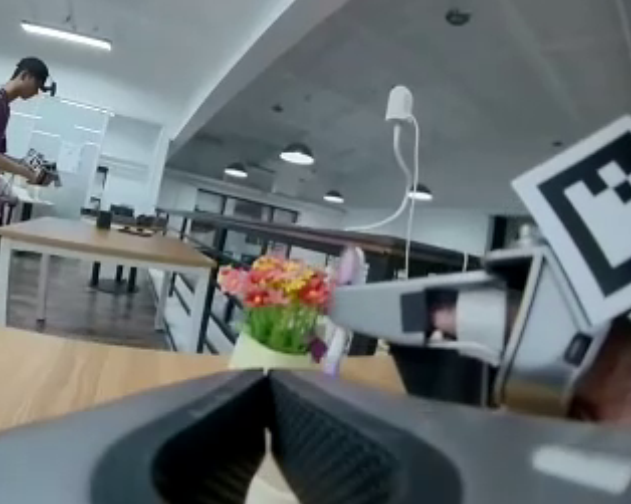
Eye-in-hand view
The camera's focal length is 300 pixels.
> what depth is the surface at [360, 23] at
286.9 cm
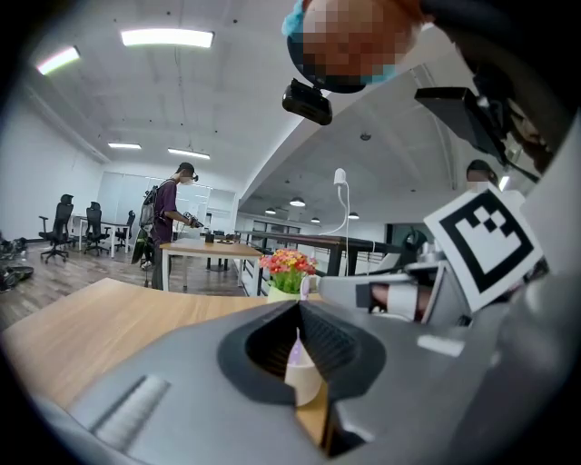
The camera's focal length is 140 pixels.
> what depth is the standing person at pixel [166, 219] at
117.3 cm
